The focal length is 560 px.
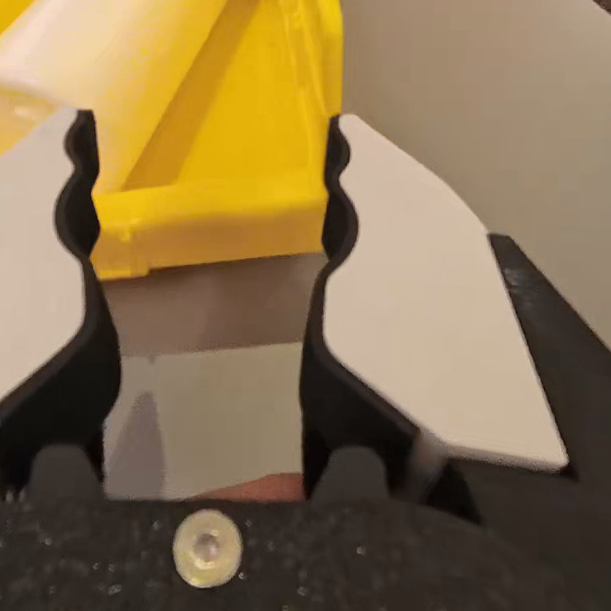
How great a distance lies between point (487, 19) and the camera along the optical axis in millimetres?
277

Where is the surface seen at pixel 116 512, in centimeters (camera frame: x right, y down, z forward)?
(-1.8, 1.8, 5.6)

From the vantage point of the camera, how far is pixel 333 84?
15.2 cm

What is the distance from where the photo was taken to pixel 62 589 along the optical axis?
51 mm

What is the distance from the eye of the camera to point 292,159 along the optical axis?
0.768 ft

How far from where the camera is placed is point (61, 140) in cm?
10.0

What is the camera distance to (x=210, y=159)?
0.779 feet

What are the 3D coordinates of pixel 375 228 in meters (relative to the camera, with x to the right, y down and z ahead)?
(0.011, -0.014, 0.094)

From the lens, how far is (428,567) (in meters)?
0.058

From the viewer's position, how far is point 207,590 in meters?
0.054

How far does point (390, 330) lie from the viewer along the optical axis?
0.262ft
